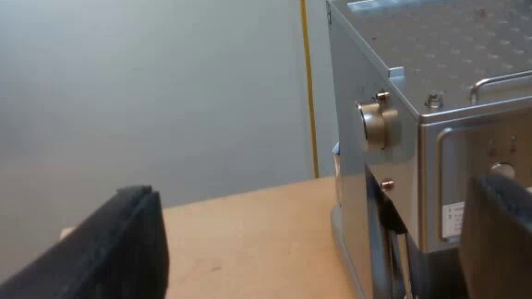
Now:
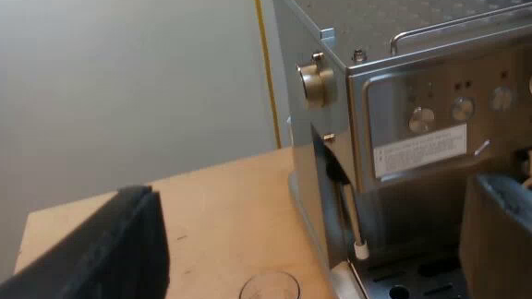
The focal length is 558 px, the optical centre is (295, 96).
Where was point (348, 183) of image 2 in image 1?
[404, 233]
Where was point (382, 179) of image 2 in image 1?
[450, 240]
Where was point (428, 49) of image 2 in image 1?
[514, 99]
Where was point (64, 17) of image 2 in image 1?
[110, 27]
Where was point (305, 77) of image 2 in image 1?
[366, 117]
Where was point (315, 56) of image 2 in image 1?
[380, 96]
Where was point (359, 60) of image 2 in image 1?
[434, 107]
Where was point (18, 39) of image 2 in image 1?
[63, 46]
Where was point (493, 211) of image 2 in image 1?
on the gripper
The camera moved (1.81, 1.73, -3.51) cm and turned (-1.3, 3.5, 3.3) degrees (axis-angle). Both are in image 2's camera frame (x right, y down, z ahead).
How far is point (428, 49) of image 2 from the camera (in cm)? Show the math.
In image 1: (514, 99)
Lens distortion: small
Without the rotation = (514, 99) rotated by (1.3, -3.5, -3.3) degrees = (475, 75)
Parallax in x = 475 - 428 = 47 px
Pixels from centre = 475 - 295 = 180 px
Depth = (focal length × move right - pixels from centre × move ahead) / parallax = (558 × 1.81 - 180 × (-3.51)) / 47 = (1009.98 - (-631.8)) / 47 = 1641.78 / 47 = 34.9 cm
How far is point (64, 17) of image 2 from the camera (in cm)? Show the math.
In image 1: (110, 27)
Lens distortion: small
Without the rotation = (110, 27) rotated by (1.3, -3.5, -3.3) degrees = (67, 24)
Parallax in y = 24 - 17 = 7 px, too small to triangulate
Depth ≈ 111.8 cm
